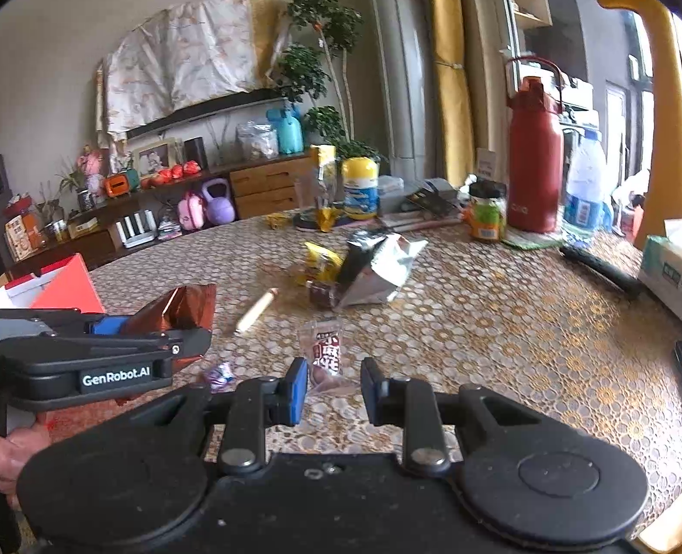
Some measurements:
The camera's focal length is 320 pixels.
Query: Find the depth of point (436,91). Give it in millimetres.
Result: About 1401 mm
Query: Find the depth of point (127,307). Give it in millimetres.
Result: About 409 mm
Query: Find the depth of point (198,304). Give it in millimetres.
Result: About 188 mm
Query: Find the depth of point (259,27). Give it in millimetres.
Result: About 1382 mm
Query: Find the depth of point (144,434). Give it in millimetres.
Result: About 56 mm
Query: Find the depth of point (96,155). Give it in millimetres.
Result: About 1536 mm
